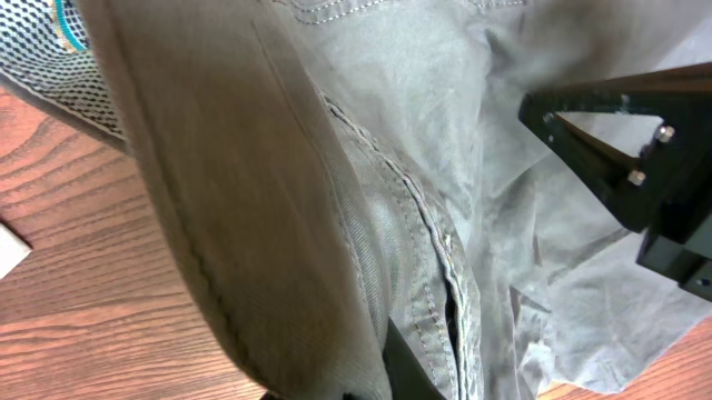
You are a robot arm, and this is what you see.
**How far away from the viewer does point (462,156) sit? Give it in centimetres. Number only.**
21.9

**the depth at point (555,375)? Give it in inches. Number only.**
11.3

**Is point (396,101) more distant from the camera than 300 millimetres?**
Nope.

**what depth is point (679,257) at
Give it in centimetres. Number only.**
13.0

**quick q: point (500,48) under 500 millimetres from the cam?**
Yep.

